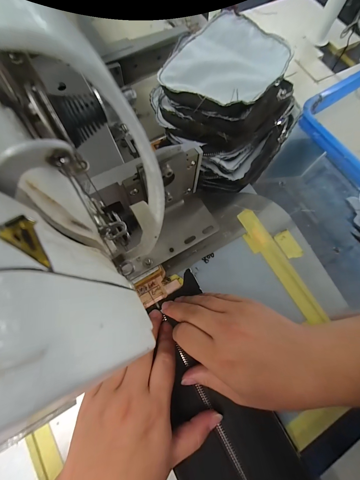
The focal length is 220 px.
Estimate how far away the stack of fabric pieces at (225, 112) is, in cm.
29.4
